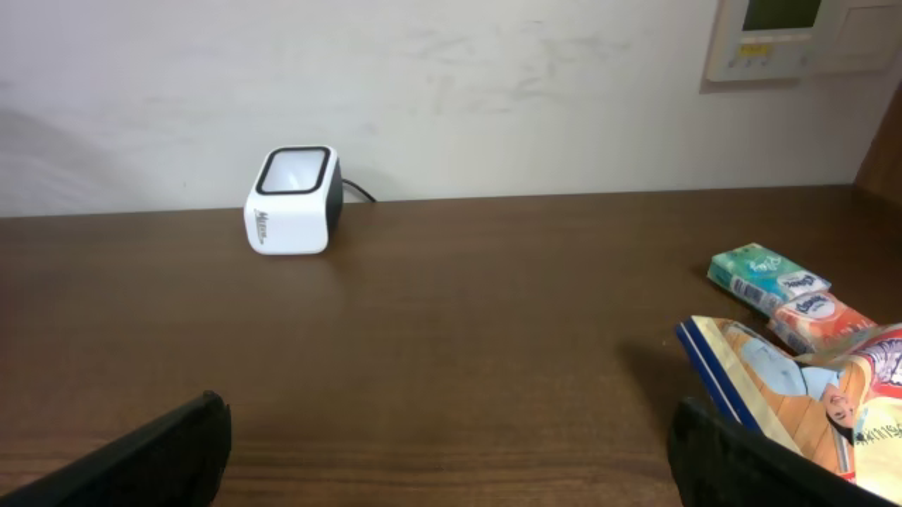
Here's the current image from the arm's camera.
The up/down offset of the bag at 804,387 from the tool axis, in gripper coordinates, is 8 cm down.
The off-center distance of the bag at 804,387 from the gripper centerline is 18 cm to the right.
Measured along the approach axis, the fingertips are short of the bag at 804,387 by 10 cm.
